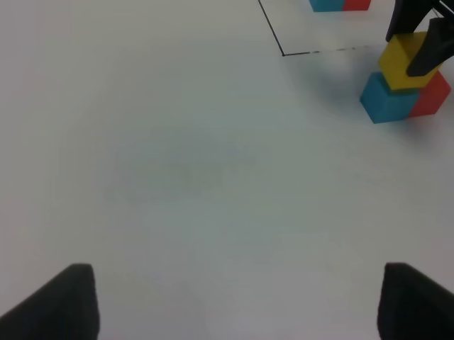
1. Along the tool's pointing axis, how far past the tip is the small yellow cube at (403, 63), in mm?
311 mm
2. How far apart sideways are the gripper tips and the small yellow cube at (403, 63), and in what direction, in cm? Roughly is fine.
16 cm to the right
